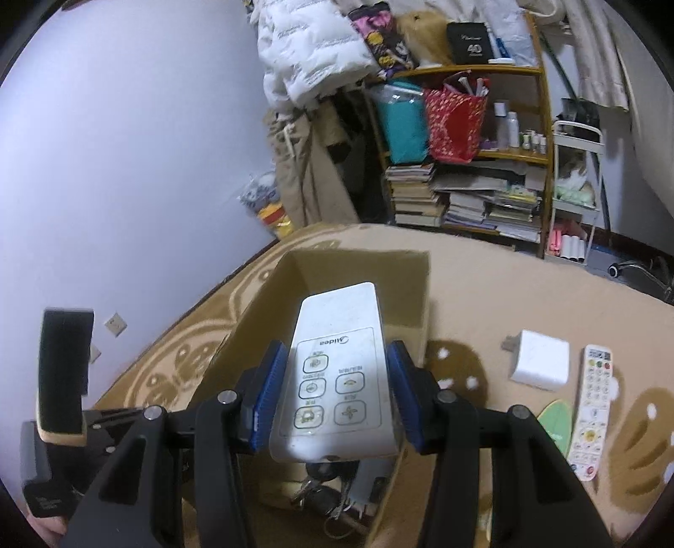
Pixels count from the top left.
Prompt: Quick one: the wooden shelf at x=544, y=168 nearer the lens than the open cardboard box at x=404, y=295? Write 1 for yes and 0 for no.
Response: 0

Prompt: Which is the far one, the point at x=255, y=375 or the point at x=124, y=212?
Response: point at x=124, y=212

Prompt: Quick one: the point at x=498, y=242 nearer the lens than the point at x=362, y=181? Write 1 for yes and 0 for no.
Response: 1

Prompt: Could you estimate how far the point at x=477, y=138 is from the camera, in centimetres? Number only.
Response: 66.4

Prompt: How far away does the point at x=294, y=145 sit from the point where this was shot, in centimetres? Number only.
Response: 94.0

